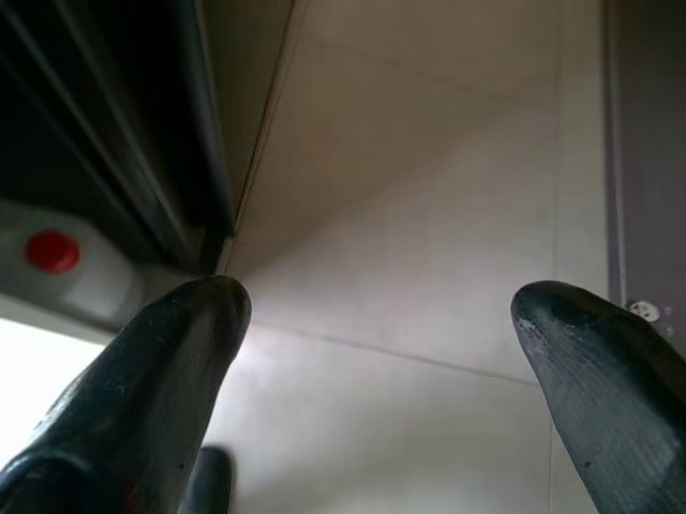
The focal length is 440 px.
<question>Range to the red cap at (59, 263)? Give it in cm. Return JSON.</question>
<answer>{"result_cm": 44.9}</answer>
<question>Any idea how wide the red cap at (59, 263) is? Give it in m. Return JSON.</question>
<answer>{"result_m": 0.055}</answer>
